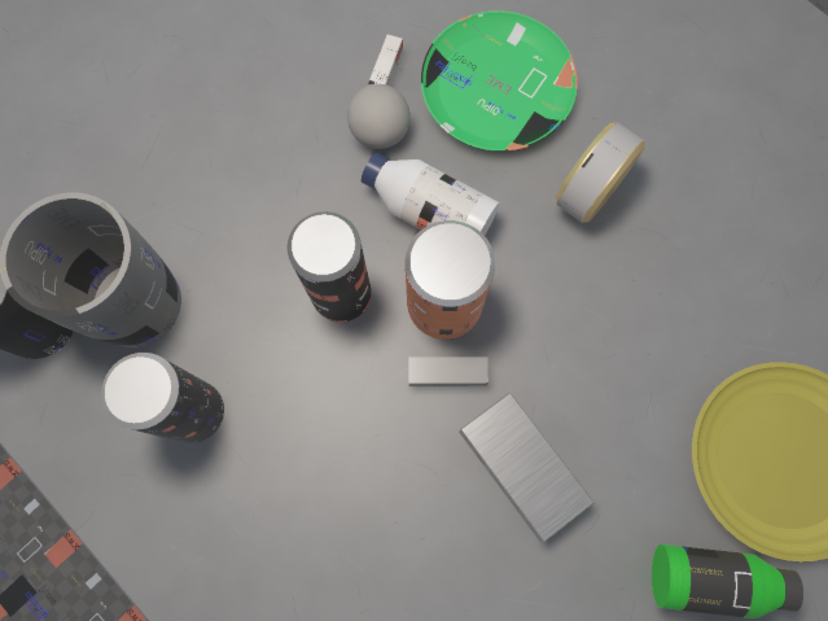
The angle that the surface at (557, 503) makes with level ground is 0 degrees.
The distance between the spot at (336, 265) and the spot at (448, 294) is 0.083 metres.
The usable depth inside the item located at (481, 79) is 0.013 metres.
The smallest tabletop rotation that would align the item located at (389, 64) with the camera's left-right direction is 72 degrees.
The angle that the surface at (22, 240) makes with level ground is 90 degrees.
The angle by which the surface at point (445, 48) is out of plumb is 53 degrees.
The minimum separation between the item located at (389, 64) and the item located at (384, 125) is 0.005 metres.
